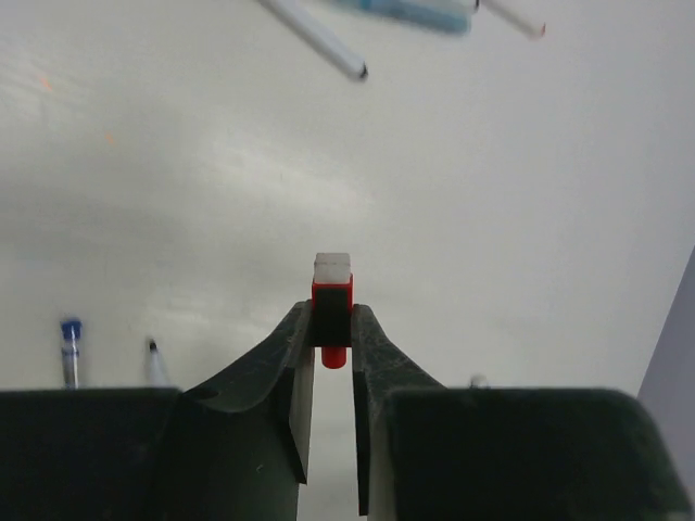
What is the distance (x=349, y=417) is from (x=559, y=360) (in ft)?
0.86

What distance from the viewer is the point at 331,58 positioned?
23.4 centimetres

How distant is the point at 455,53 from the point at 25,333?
28.9 cm

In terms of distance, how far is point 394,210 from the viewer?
282 mm

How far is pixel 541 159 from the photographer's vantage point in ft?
1.16

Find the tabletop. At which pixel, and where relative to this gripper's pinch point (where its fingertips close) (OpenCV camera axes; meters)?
(521, 216), offset (0.149, -0.058, 0.206)

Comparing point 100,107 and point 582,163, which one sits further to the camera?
point 582,163

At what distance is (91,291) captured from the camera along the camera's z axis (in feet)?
0.65

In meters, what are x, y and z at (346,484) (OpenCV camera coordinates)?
(-0.003, 0.164, 0.317)

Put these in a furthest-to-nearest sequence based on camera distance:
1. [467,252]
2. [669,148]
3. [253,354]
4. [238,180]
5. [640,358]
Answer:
[640,358]
[669,148]
[467,252]
[238,180]
[253,354]

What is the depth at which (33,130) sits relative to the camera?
17.2 centimetres

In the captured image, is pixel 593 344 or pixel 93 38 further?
pixel 593 344

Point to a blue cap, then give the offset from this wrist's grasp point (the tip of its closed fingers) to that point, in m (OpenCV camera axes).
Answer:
[71, 329], offset (-0.122, 0.012, 0.042)

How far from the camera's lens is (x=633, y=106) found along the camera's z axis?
0.41 meters

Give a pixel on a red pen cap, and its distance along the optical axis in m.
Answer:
[332,291], 0.135 m

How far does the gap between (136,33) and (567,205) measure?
1.180ft

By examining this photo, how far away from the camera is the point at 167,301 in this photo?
217mm

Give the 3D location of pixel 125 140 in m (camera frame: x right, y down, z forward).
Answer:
(-0.102, -0.057, 0.191)

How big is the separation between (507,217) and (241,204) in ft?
0.73

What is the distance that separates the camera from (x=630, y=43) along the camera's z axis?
15.04 inches
